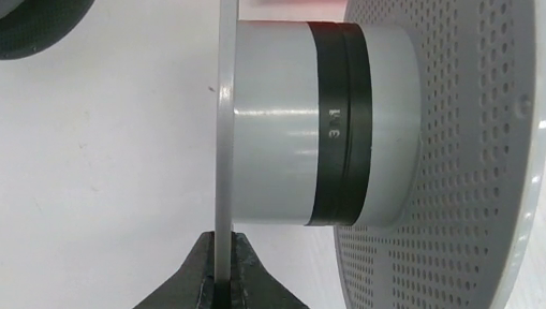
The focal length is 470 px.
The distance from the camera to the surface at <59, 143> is 39.5 cm.
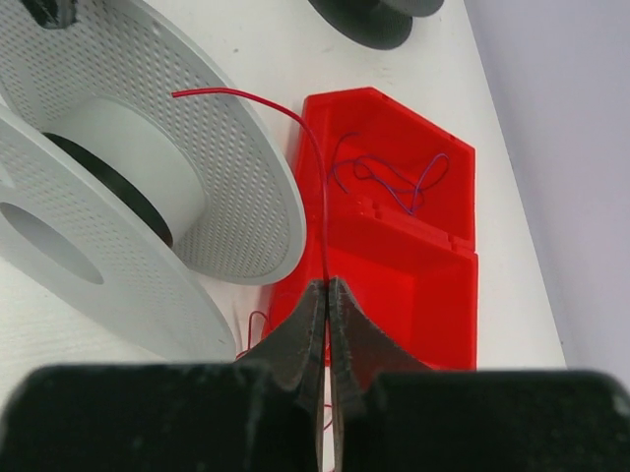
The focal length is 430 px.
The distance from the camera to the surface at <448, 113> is 58.0 cm.
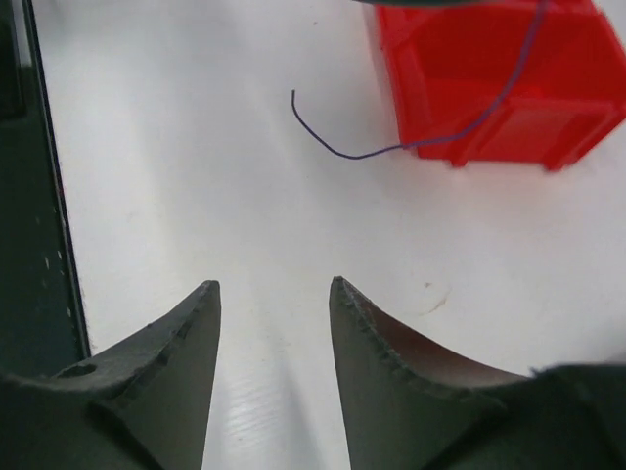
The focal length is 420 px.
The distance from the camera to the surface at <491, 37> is 38.7 cm.
